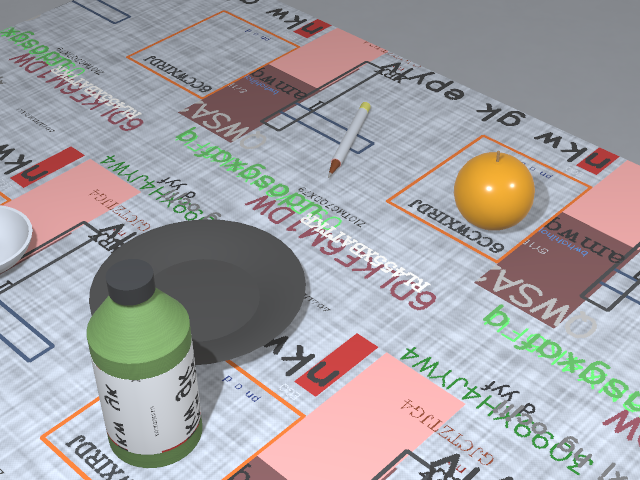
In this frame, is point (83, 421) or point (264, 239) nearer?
point (83, 421)

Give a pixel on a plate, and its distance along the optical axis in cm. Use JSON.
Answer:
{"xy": [218, 282], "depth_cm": 90.1}

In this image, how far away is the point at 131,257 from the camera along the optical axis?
0.912 metres

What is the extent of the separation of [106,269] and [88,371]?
10.1cm

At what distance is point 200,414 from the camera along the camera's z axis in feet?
2.540

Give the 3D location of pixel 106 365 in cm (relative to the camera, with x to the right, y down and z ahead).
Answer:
(-13.7, 8.1, 70.0)

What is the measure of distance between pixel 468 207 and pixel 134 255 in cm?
28.5

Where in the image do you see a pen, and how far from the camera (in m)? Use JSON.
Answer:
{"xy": [349, 137], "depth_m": 1.050}

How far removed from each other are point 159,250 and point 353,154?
22.7cm

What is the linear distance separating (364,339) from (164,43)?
0.510m

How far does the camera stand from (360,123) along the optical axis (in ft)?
3.519

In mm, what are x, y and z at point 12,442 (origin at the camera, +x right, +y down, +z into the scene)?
(-220, 145, 779)

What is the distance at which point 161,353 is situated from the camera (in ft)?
2.285

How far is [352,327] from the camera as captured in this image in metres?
0.864

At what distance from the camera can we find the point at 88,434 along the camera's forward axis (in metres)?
0.784

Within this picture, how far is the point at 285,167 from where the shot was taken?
103.1cm

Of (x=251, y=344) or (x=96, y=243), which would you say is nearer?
(x=251, y=344)

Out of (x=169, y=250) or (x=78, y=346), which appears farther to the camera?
(x=169, y=250)

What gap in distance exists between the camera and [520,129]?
3.525 ft
